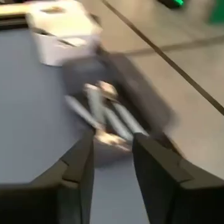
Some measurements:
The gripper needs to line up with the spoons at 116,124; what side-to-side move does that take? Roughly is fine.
right by 35 mm
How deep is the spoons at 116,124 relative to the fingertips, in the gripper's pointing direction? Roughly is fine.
244 mm
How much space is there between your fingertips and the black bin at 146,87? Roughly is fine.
265 mm
